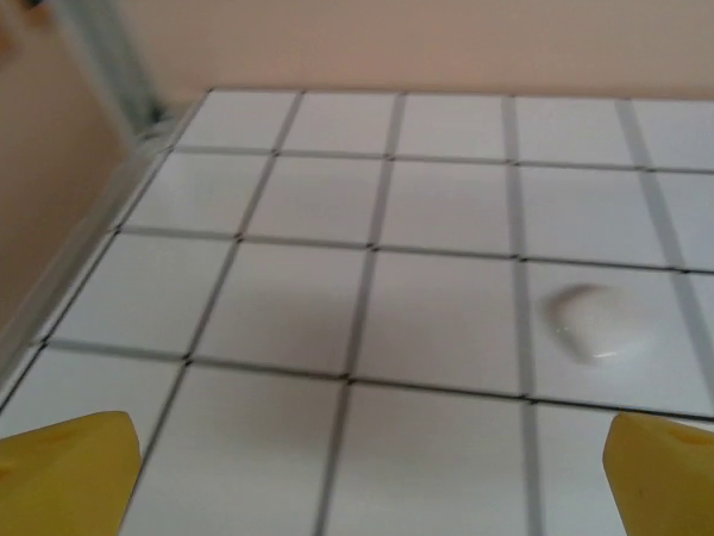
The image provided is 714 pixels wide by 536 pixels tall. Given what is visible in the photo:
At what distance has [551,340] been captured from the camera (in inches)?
10.84

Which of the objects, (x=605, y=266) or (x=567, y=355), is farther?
(x=605, y=266)

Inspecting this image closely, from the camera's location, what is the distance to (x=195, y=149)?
423 millimetres

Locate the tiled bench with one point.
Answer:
(285, 300)

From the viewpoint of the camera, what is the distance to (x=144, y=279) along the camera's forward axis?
33.2 centimetres

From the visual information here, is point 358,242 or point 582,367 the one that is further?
point 358,242

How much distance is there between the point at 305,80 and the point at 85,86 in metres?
0.206

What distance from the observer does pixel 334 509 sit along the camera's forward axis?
22.8 centimetres

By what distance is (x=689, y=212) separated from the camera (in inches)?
12.90

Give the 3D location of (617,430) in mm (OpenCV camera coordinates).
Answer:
(52, 33, 93)

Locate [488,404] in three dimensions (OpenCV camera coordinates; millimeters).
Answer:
(72, 74, 255)

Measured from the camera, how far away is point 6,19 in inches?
14.22

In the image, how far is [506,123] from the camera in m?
0.409

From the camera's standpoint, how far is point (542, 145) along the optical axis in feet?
1.269

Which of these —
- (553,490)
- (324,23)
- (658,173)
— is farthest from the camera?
(324,23)

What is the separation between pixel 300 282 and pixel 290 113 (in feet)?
0.669

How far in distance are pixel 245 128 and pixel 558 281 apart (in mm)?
304

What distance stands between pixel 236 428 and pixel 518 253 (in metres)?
0.210
